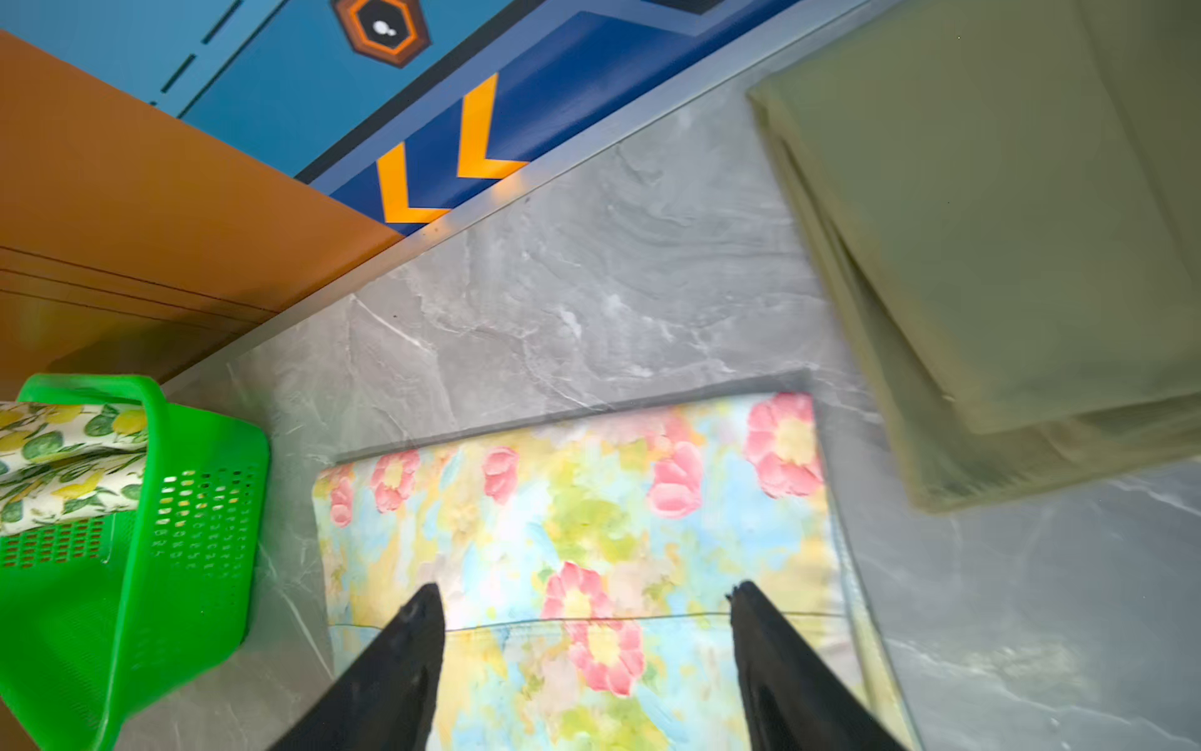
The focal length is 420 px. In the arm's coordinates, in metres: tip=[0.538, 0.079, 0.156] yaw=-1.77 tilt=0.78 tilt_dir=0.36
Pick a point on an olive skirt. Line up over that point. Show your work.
Olive skirt: pixel (1008, 226)
Where the gripper would land: (705, 512)
Gap right in the picture ≈ 0.126 m
Gap up in the picture ≈ 0.111 m
Picture right, in the arm's axes = (cos(yaw), sin(yaw)) = (cos(-1.77), sin(-1.77)) = (-0.198, -0.980)
Picture up, in the arm's axes = (-sin(yaw), cos(yaw)) = (0.980, -0.198)
Move = gap right · picture right + gap up · picture up = 0.126 · (-0.198, -0.980) + 0.111 · (0.980, -0.198) = (0.084, -0.145) m
New position = tip + move = (0.538, 0.079) + (0.084, -0.145) = (0.622, -0.066) m
Distance to move = √(0.084² + (-0.145)²) = 0.168 m
Lined up before moving (within 0.02 m)? 0.168 ≥ 0.02, so no
